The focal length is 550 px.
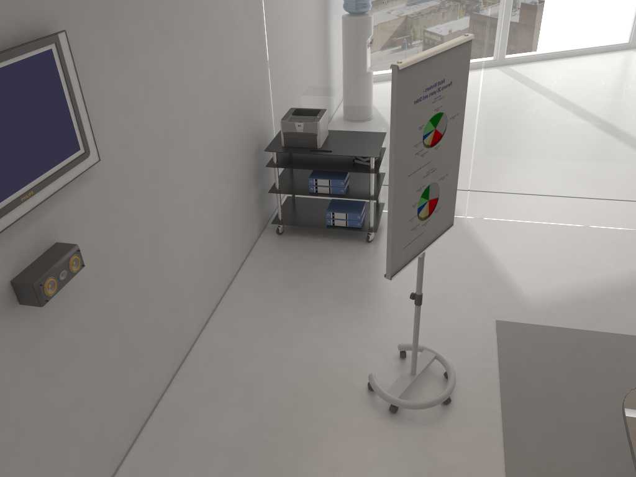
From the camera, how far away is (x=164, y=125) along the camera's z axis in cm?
327

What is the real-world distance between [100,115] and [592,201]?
4.20 m

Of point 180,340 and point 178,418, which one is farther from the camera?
point 180,340

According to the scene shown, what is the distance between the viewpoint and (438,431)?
10.5 feet

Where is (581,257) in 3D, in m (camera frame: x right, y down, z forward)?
(2.23, 0.16, 4.66)

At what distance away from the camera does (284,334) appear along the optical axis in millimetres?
3988

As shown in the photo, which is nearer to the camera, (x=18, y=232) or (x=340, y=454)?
(x=18, y=232)

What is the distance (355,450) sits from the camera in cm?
312

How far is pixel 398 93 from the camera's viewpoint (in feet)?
7.47

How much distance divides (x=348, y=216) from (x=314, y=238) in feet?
1.33

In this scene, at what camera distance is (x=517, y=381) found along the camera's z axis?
3511 millimetres

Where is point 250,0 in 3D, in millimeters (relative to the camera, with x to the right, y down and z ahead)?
(-545, -1922, 4456)

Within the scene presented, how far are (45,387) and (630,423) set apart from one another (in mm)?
2540

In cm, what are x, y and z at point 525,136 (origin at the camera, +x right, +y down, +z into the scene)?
(181, -88, 479)

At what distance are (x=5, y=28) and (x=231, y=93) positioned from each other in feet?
7.41

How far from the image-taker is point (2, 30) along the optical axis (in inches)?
80.7

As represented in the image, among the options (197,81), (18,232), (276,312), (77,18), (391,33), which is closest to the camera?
(18,232)

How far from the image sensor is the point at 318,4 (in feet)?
15.1

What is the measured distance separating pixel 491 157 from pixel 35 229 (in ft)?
12.7

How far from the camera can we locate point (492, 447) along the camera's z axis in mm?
3105

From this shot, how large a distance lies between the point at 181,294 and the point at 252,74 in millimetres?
2028

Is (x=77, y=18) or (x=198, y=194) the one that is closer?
(x=77, y=18)

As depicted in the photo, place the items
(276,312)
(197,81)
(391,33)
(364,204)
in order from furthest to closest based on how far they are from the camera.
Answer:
(364,204) → (391,33) → (276,312) → (197,81)
